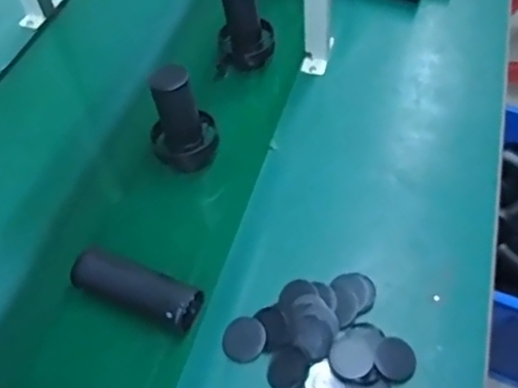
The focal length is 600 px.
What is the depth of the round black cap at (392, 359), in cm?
70.0
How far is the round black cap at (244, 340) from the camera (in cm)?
71.3
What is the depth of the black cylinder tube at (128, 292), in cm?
73.3
